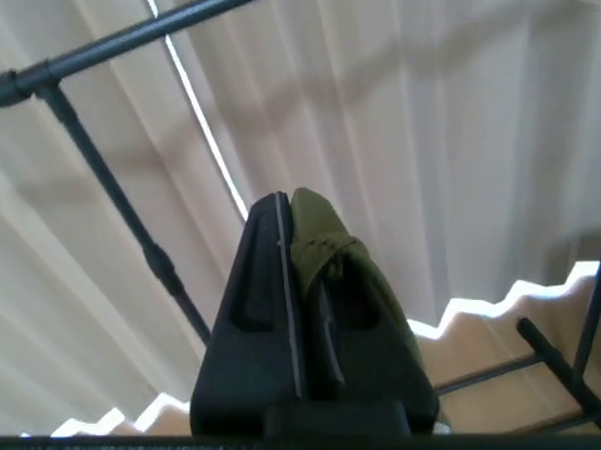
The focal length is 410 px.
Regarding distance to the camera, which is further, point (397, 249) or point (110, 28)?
point (397, 249)

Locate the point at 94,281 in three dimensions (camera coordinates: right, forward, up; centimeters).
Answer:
(-48.7, 91.1, -13.4)

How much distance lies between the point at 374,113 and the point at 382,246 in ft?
1.18

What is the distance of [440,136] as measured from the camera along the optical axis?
35.04 inches

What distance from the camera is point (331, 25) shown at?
2.337ft

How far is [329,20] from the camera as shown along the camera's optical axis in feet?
2.32

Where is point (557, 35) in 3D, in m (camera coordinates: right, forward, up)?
(0.465, 0.796, 0.346)

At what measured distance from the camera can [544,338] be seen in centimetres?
116.6

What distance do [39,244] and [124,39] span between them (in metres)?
0.64

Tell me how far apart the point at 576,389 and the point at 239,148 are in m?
1.00

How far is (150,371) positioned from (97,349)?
180 millimetres

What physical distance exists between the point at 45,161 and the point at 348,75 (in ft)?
1.94

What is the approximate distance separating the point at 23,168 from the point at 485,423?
1204 mm

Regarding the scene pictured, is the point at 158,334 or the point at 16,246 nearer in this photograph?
the point at 16,246

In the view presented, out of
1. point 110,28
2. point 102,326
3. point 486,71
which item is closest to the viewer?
point 110,28

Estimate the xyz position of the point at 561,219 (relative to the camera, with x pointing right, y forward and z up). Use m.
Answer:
(0.648, 1.096, 0.014)

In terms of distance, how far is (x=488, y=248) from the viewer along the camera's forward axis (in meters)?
1.11

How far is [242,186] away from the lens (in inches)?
32.66

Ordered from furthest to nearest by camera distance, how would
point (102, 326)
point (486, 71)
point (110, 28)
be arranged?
point (102, 326) → point (486, 71) → point (110, 28)

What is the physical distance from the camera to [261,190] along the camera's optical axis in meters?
0.86

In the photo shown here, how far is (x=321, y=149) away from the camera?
829 millimetres

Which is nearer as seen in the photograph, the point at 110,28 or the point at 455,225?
the point at 110,28

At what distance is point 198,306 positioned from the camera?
1010mm
